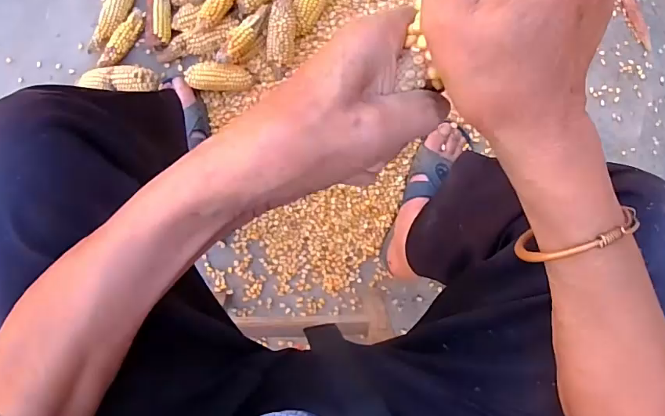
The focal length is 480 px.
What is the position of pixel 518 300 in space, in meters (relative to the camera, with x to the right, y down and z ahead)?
(0.134, 0.067, 0.328)

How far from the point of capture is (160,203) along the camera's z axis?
0.674ft

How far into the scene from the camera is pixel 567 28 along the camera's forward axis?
16.7 centimetres

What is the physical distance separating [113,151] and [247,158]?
15.4 cm

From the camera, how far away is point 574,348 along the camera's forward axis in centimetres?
24.9

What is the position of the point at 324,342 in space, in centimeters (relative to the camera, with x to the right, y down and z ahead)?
(-0.9, 11.9, 42.3)

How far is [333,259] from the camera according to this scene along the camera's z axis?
2.480 ft

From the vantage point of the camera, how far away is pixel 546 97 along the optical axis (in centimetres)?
18.3

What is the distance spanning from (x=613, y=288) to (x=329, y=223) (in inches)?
21.53

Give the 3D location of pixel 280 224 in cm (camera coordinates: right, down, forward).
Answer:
(-8.0, 2.5, 73.9)

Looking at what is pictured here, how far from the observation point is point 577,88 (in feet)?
0.624

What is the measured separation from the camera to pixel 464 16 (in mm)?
172

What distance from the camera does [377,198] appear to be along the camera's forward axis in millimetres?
738

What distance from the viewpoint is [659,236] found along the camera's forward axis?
261 millimetres
